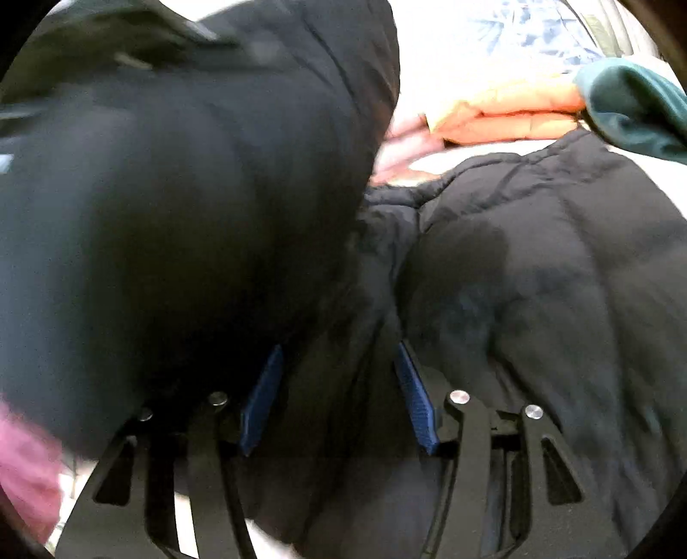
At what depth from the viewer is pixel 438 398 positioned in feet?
0.264

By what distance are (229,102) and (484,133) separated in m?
0.305

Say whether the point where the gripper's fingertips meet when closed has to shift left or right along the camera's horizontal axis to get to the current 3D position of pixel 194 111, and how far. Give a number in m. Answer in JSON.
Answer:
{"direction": "left", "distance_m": 0.043}

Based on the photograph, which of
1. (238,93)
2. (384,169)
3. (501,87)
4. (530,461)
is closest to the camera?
(530,461)

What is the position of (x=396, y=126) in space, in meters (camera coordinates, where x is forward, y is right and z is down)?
(0.321, 0.078, -0.214)

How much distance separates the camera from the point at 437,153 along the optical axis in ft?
1.017

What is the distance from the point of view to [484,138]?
0.255 metres

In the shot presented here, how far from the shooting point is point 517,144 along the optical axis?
0.229m

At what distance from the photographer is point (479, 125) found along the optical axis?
0.817 feet

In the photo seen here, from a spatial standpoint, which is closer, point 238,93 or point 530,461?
point 530,461

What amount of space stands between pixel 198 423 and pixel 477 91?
1.236ft

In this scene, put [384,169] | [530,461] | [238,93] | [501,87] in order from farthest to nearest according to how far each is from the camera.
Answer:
[384,169] → [501,87] → [238,93] → [530,461]

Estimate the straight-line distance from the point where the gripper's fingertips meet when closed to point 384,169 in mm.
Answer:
300

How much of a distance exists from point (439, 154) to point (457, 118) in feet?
0.196

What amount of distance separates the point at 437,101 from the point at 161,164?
1.080ft

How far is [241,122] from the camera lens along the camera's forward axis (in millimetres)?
66

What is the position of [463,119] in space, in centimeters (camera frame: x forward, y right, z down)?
(25.4, 15.0, -19.4)

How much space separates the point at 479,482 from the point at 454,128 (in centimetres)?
34.4

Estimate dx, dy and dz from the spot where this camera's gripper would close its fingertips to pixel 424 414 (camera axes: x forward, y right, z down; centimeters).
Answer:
(-5.2, 2.7, 0.8)

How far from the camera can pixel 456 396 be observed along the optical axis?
0.251 ft

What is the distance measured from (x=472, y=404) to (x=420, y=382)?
0.024 metres

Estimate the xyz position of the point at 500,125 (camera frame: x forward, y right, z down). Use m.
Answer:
(0.235, 0.191, -0.184)

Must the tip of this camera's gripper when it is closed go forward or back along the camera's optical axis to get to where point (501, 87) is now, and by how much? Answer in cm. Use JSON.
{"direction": "forward", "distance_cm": 8.0}

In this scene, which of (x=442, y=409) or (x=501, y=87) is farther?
(x=501, y=87)

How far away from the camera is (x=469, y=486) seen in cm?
4.2

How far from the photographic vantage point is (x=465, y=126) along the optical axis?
10.22 inches
